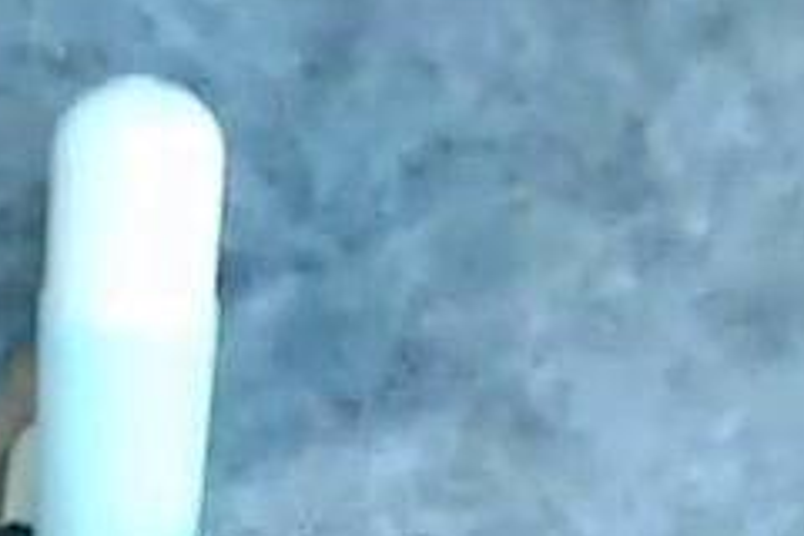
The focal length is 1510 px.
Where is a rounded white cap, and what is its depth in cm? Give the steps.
Position in the image: (142, 155)
Opposite edges: (127, 319), (144, 78)
Apparent size = √((144 - 127)² + (319 - 78)²) = 242 px
True size ≈ 1.7 cm
Distance = focal length × true size / apparent size = 1510 × 1.7 / 242 = 10.6 cm
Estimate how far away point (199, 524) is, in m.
0.127
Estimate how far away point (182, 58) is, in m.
0.107
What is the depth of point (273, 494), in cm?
12.5
